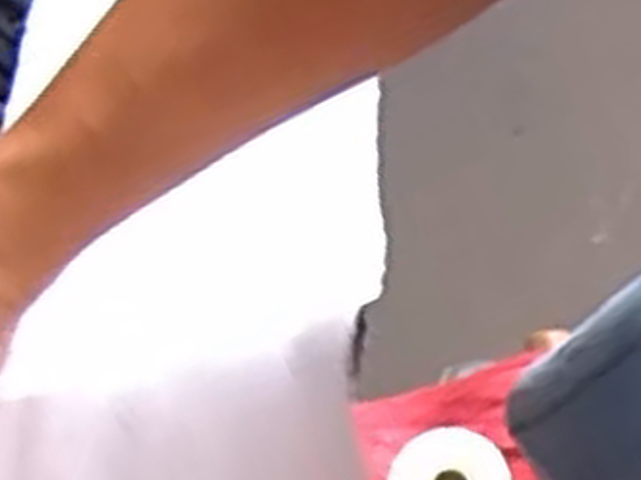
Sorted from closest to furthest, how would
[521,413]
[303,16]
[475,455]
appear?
[303,16], [521,413], [475,455]

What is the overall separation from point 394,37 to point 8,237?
11.2 cm

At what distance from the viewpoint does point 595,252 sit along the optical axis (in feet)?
4.645

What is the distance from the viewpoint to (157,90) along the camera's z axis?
1.245ft

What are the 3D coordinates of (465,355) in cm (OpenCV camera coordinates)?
(13.6, 10.7, 140.7)

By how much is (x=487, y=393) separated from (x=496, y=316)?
0.306 m

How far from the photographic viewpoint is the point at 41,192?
385 mm

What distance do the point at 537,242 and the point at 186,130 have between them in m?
1.046

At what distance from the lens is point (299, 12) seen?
375 mm

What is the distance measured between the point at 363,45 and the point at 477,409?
0.753 metres

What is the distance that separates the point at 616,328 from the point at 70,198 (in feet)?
1.099

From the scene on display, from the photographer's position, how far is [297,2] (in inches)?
14.70

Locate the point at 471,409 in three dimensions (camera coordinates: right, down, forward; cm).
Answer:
(11.1, 12.4, 111.0)

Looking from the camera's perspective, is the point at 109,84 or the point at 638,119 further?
the point at 638,119

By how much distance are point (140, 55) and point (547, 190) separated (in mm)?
1046

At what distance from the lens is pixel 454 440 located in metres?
0.995

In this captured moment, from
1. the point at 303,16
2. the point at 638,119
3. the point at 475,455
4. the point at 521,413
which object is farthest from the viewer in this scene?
the point at 638,119

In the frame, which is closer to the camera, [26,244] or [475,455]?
[26,244]

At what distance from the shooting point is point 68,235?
393 mm

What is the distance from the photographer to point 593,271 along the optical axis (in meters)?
1.419

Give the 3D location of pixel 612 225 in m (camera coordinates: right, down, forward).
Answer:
(0.276, -0.014, 1.416)

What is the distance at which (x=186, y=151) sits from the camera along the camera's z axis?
1.283 feet
